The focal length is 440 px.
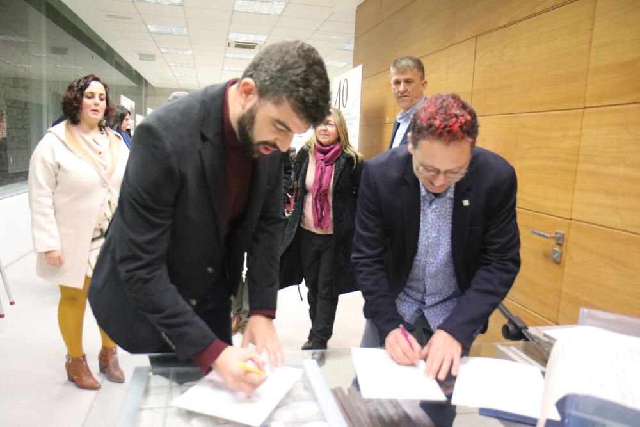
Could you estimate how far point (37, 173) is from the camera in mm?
2174

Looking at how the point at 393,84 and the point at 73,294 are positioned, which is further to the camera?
the point at 393,84

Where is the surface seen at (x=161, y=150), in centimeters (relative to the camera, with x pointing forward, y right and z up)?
(86, -31, 12)

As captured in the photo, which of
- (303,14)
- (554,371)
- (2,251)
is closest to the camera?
(554,371)

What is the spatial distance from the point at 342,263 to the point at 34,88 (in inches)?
200

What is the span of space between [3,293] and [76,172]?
229cm

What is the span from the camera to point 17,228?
4.72 meters

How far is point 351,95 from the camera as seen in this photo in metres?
4.84

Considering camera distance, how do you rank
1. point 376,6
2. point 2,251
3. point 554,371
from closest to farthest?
point 554,371
point 2,251
point 376,6

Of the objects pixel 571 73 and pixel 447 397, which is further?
pixel 571 73

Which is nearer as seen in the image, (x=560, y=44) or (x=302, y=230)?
(x=560, y=44)

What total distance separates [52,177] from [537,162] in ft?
8.54

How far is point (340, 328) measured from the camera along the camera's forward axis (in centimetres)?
337

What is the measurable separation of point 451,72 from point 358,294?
2136mm

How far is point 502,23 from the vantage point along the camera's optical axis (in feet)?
9.21

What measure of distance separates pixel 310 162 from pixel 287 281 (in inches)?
31.9

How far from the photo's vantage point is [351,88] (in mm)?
4812

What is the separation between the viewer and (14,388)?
235cm

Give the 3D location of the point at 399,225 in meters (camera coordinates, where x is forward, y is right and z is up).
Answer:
(1.27, 0.23, -0.04)

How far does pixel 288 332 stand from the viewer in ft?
10.7

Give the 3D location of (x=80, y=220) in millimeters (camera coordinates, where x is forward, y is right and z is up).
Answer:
(2291, -1248, -37)

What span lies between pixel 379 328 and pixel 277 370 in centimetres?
36

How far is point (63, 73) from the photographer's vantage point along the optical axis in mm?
6918
